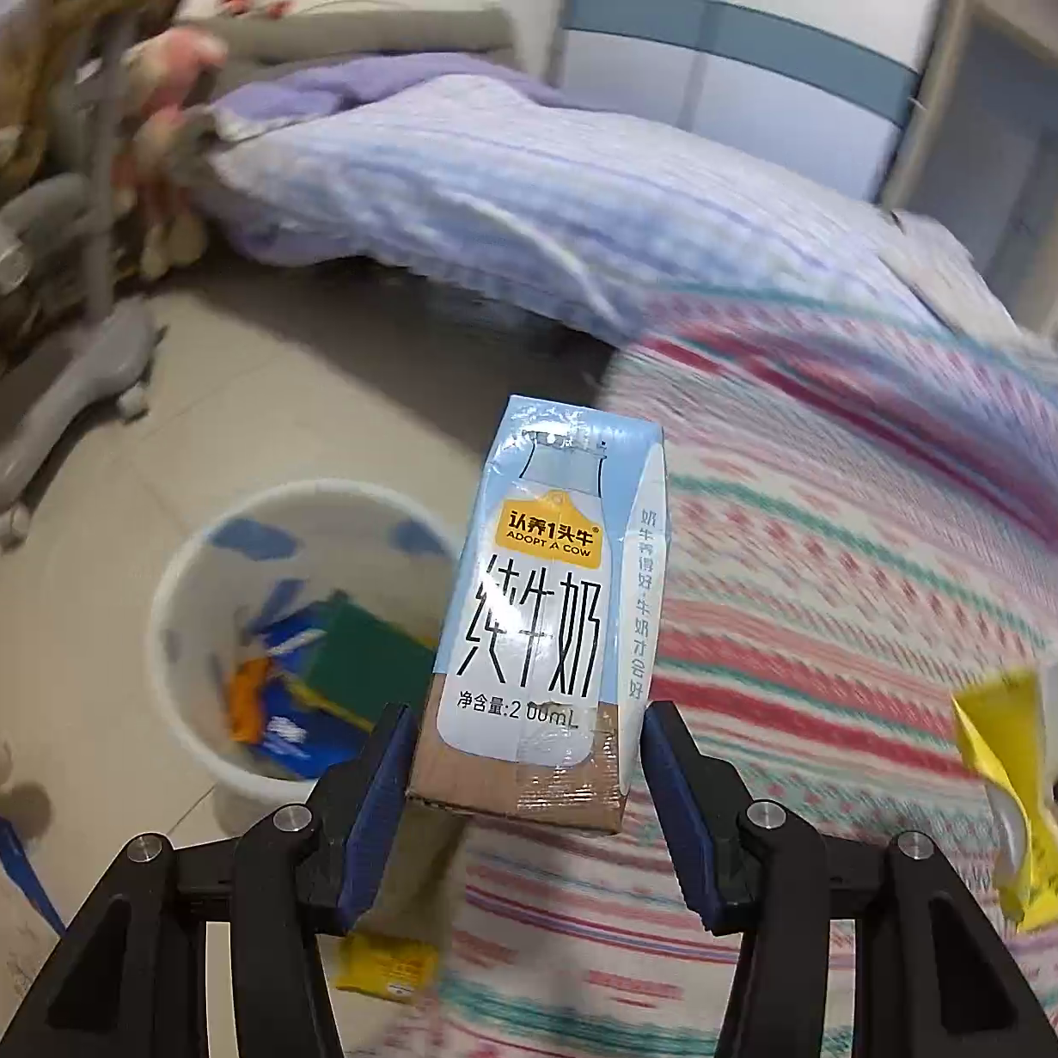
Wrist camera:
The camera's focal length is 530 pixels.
I want to know how far the small carton located at column 531, row 723 is from the camera. I need it in m. No need to be exact. Leave out the unit. -> 0.10
Give your best guess for how wide the small carton located at column 531, row 723 is. I need it in m. No need to be exact. Leave out the unit. -> 0.05
the depth at the white round plastic trash bin? I need it in m. No need to be exact. Leave out the unit. -> 0.32
